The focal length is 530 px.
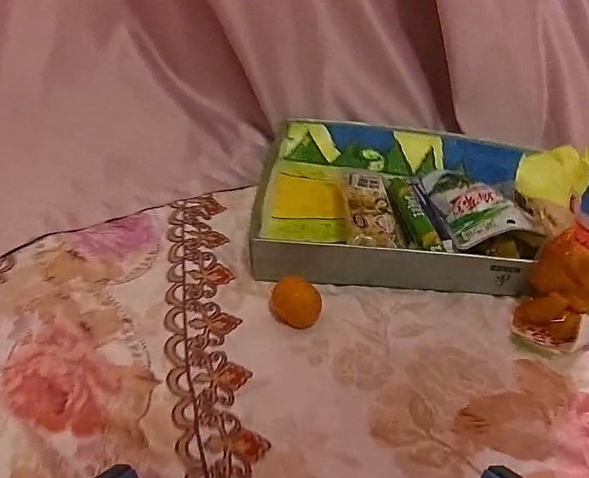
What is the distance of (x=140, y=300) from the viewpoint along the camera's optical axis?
35.2 centimetres

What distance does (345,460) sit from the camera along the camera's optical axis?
25.4 cm

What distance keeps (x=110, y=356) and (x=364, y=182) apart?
0.259m

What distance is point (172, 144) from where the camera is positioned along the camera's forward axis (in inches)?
21.23

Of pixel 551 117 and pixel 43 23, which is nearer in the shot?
pixel 43 23

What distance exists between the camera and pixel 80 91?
0.514m

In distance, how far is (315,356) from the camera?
0.319 m

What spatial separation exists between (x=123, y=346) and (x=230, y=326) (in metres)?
0.070

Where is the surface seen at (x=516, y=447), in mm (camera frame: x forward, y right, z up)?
(260, 126, -113)

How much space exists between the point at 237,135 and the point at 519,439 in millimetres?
429

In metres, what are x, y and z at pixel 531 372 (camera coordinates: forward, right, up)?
(0.309, 0.154, -0.082)

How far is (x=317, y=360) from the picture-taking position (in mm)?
316

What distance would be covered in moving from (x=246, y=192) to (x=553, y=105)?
385 mm

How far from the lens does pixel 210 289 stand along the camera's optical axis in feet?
1.212

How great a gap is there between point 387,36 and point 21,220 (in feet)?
1.411

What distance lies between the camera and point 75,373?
11.45 inches

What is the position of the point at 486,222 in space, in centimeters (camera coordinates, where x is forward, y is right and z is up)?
(40.6, 15.4, 1.7)

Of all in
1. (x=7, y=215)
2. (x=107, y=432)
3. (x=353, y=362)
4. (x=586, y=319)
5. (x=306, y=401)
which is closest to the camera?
(x=107, y=432)

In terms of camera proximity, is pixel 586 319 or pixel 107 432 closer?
pixel 107 432

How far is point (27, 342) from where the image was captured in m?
0.307

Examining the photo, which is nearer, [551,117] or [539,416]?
[539,416]

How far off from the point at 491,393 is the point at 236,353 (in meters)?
0.160

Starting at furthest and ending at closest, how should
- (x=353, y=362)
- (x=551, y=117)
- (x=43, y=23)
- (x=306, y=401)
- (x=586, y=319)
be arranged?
(x=551, y=117)
(x=43, y=23)
(x=586, y=319)
(x=353, y=362)
(x=306, y=401)
